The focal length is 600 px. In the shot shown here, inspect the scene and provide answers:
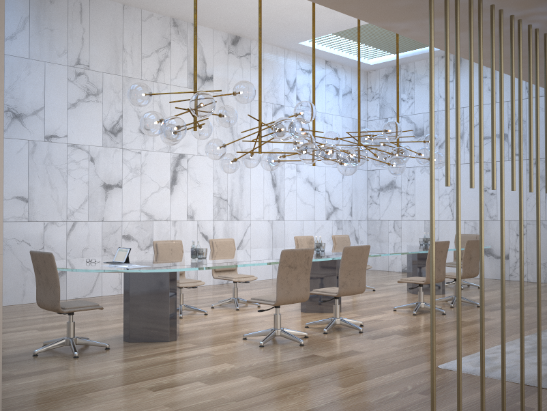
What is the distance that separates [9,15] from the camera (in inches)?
357

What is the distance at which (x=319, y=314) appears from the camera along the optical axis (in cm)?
823

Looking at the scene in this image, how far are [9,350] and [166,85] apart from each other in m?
6.28

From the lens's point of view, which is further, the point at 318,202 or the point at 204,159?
the point at 318,202

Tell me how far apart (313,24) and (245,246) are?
5.19m

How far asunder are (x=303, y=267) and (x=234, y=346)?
1070 mm

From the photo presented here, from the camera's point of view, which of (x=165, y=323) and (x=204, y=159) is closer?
(x=165, y=323)

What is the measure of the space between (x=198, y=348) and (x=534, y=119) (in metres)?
9.30

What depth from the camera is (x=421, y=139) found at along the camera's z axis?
14204mm

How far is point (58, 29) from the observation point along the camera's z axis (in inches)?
378

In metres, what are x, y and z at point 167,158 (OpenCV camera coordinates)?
(-1.94, -0.85, 11.03)

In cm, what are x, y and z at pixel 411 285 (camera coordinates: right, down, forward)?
(239, 138, 1047)

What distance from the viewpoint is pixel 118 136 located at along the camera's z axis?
1033 cm

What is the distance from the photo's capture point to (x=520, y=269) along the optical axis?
11.3 feet

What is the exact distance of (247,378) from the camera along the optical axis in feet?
16.2

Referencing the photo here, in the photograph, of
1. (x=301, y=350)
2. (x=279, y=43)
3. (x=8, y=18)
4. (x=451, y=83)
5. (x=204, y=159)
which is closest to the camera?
(x=301, y=350)

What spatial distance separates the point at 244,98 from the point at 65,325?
352 centimetres

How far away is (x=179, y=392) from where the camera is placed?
4543 mm

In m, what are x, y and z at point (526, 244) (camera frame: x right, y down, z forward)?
(5.19, 0.79, 12.44)

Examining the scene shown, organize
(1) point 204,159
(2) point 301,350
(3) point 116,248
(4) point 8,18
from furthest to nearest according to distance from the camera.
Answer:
(1) point 204,159, (3) point 116,248, (4) point 8,18, (2) point 301,350

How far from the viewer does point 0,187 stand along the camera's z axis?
1.16 meters

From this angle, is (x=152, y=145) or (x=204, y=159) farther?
(x=204, y=159)

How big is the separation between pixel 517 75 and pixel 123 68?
719 centimetres
